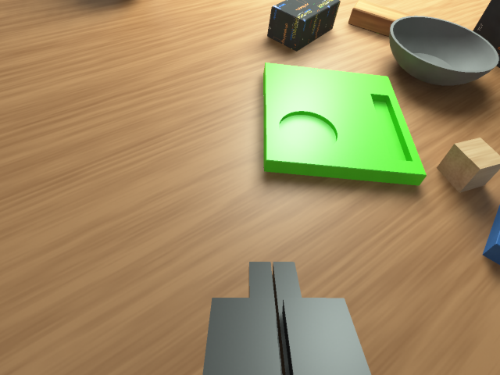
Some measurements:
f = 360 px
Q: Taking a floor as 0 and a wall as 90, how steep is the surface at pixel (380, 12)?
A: 1°
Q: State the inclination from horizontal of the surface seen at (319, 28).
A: 90°
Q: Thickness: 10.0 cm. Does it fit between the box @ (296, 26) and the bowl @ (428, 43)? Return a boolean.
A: false
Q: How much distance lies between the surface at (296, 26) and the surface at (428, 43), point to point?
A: 16.6 cm
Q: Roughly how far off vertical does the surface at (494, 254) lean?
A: 0°
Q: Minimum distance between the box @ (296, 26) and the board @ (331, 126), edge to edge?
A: 5.0 cm
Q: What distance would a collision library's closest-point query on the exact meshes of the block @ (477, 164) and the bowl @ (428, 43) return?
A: 8.8 cm
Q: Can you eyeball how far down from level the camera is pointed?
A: 50°
